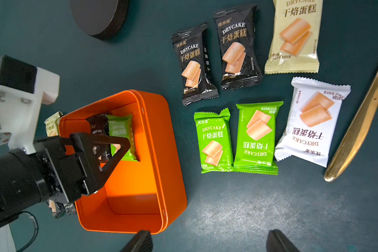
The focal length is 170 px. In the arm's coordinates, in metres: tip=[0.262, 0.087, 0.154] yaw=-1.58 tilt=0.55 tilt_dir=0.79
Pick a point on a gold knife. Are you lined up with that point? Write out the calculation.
Gold knife: at (377, 86)
Where the gripper would land: (250, 177)
Error right in the picture ≈ 0.119 m
Error up in the picture ≈ 0.100 m
Picture right, in the arm's axes = (cos(yaw), sin(yaw)) = (cos(-1.58), sin(-1.58)) = (-0.009, -1.000)
Picture up, in the arm's axes = (-sin(yaw), cos(yaw)) = (1.000, -0.009)
Move = error right × picture right + error up × picture up = 0.119 × (-0.009, -1.000) + 0.100 × (1.000, -0.009) = (0.099, -0.120) m
New position = tip + move = (0.262, 0.087) + (0.099, -0.120) = (0.361, -0.033) m
Length of the move = √(0.099² + (-0.120)²) = 0.156 m
Lined up (within 0.02 m)? 0.156 ≥ 0.02, so no
